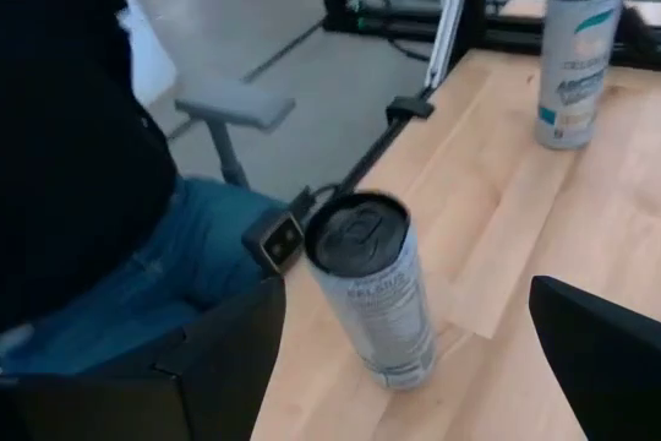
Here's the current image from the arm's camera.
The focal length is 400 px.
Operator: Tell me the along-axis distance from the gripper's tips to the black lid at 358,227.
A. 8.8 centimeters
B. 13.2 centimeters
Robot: A.
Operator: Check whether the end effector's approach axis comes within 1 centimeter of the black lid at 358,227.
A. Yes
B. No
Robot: B.
